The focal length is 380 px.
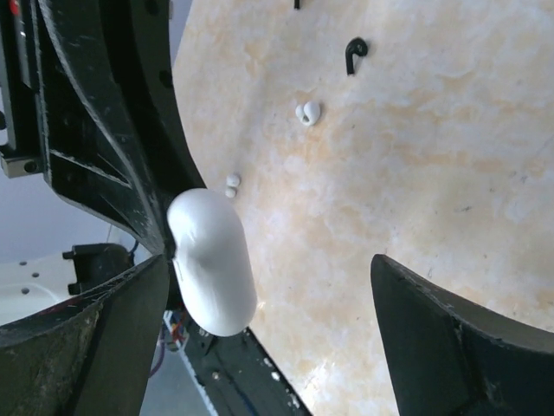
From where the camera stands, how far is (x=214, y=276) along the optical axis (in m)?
0.154

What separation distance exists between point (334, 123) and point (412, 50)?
0.291 feet

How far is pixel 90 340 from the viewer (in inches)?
3.35

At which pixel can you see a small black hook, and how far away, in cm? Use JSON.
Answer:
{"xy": [352, 49], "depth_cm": 32.1}

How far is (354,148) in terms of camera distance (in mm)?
328

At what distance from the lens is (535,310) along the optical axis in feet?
0.724

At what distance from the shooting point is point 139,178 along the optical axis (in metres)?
0.157

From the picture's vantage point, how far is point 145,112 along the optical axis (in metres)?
0.181

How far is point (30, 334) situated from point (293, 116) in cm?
34.5

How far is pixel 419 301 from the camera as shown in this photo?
9.9 cm

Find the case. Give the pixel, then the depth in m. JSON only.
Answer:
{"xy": [211, 260], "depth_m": 0.153}

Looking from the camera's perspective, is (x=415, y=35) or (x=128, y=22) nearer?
(x=128, y=22)

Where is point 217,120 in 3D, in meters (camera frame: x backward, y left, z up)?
(-0.497, 0.078, 0.115)

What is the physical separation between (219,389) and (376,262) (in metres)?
0.370

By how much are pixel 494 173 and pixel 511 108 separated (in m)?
0.042

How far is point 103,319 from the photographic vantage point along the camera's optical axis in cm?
9.1

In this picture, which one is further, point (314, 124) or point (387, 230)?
point (314, 124)

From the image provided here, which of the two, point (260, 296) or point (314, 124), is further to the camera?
point (260, 296)

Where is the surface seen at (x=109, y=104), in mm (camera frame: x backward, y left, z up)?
(-156, 70, 43)
